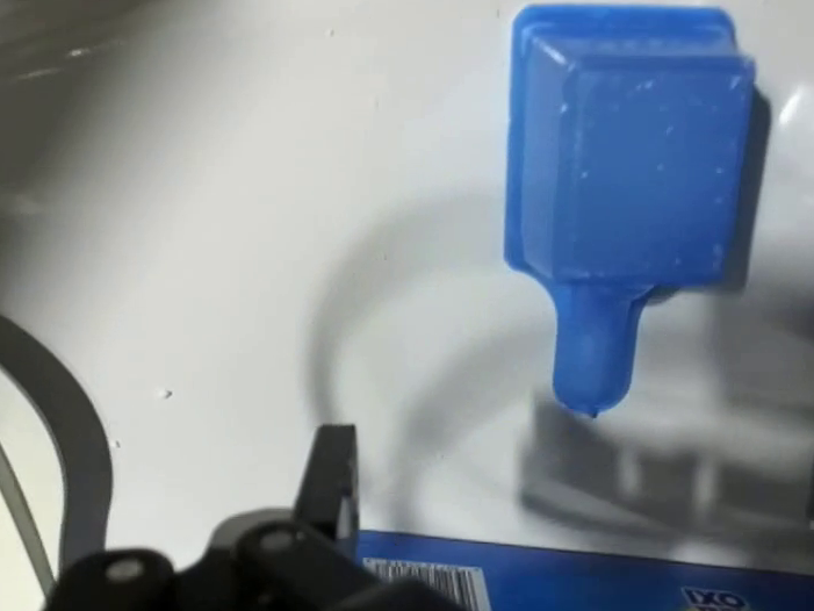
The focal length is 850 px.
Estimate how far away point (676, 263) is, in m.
0.218
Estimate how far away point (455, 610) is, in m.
0.094
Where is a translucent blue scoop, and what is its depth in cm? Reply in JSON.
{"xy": [634, 74], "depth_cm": 20.0}
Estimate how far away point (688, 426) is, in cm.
29.0
